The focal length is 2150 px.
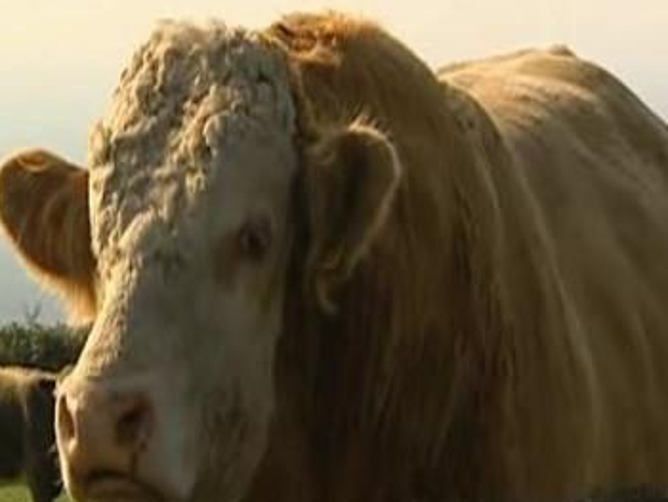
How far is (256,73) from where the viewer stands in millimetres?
6521

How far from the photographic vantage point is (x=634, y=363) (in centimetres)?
837

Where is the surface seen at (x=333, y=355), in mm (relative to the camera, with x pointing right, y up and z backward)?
(-3, -324, -6630)

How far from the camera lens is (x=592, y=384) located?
763cm

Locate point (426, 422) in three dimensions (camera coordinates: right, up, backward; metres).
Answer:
(0.29, -0.54, -6.71)

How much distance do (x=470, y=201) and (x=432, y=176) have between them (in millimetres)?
196

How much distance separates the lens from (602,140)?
962 centimetres

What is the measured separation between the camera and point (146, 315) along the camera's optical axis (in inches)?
230

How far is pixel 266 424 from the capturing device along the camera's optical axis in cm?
638

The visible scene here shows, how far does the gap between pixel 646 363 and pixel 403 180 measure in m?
2.14

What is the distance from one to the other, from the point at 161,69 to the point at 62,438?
1.34 meters

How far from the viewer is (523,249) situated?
289 inches

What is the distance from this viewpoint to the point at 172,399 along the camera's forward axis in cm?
576

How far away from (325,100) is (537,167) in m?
1.97

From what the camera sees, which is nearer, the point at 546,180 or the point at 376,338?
the point at 376,338

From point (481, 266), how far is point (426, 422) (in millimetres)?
560

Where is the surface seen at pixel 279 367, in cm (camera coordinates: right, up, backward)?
(-16, -35, -648)

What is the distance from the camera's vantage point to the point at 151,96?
21.0ft

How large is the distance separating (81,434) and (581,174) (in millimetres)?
3803

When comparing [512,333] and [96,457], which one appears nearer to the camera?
[96,457]

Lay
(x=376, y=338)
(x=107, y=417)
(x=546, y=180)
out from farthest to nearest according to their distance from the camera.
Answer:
(x=546, y=180)
(x=376, y=338)
(x=107, y=417)

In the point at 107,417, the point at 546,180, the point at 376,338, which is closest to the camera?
the point at 107,417

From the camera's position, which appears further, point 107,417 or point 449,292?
point 449,292
